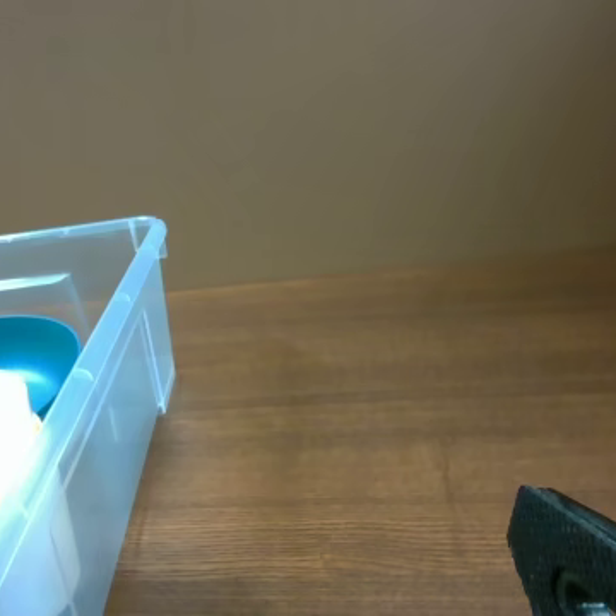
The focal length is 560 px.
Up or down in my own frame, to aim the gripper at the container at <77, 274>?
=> down
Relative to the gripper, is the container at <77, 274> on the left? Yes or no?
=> Yes.
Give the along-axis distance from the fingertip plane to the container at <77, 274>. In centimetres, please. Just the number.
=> 36.8
